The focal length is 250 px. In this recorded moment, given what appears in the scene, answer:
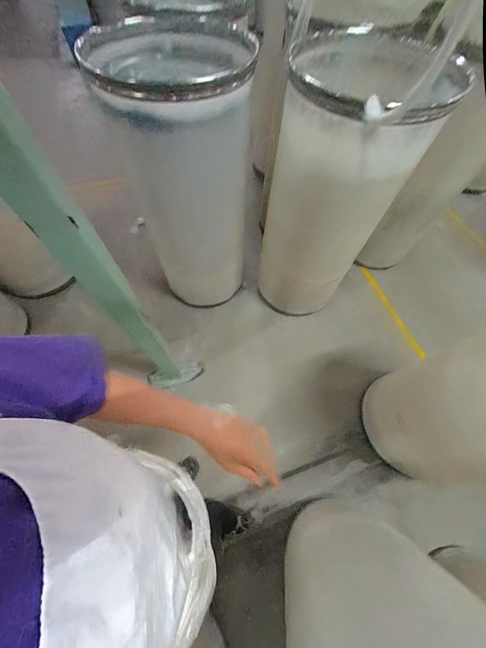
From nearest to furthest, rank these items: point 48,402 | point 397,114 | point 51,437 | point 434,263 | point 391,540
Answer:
point 51,437
point 48,402
point 397,114
point 391,540
point 434,263

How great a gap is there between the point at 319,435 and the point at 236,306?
34.57 inches

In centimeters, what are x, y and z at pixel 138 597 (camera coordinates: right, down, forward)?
(-9.0, 23.6, 21.1)

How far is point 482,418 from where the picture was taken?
0.799 metres

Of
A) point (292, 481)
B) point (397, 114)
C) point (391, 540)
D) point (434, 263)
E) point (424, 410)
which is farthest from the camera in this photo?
point (434, 263)

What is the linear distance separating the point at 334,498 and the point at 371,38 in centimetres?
177.8

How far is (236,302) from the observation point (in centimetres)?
159.8

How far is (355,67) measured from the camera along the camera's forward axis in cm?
92.5

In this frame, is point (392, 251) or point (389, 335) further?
point (392, 251)

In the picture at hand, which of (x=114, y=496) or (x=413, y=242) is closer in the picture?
(x=114, y=496)

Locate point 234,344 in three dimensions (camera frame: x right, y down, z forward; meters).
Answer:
(-0.062, 0.136, 1.597)

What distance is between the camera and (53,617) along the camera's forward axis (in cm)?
15.9

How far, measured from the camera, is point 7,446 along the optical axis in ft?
0.596

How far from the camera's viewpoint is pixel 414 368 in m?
1.039

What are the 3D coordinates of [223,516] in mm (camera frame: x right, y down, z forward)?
(-90, 844, 1079)

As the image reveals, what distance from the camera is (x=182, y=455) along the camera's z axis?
1.183 metres

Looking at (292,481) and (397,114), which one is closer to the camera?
(397,114)

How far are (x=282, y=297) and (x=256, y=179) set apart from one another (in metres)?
0.925

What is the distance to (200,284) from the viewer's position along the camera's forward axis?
5.055 ft

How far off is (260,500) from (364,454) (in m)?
0.550

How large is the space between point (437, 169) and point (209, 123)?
48.30 inches

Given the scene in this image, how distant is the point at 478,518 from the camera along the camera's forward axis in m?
0.974

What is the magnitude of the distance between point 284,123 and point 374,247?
1.158m
